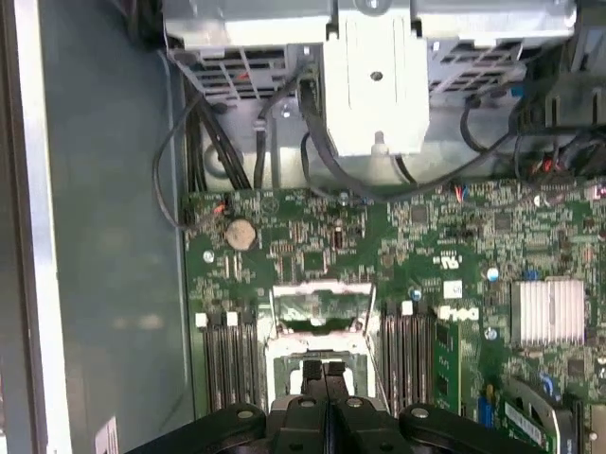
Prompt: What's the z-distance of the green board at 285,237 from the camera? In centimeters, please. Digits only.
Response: 25.9

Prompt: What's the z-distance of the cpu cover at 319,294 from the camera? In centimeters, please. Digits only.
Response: 26.1

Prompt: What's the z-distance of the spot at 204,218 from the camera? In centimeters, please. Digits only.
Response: 24.6

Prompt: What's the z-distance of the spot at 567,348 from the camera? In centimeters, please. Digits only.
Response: 26.4

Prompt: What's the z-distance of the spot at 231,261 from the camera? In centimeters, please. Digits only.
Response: 26.0

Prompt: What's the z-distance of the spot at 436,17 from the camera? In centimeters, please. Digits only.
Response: 17.4

